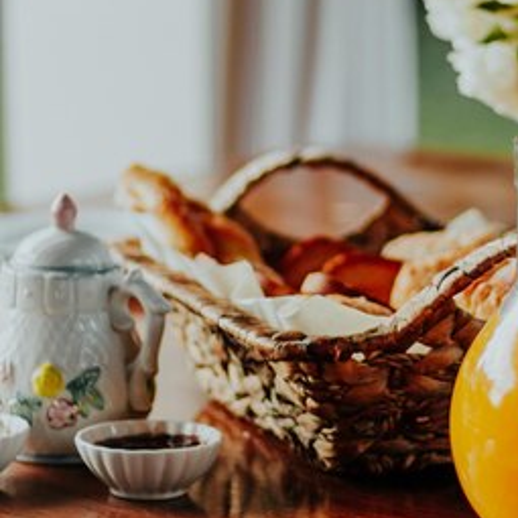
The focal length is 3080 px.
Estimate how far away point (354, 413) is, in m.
1.625
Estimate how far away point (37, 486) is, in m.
1.643
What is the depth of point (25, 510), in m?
1.598
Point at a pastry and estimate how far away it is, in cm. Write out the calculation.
Location: (193, 224)
Endpoints: (122, 175), (291, 289)
Apparent size = √((291 - 122)² + (289 - 175)²) = 204 px
Real size ≈ 12.5 cm
Distance = focal length · real size / apparent size = 3080 · 12.5 / 204 = 188.7 cm
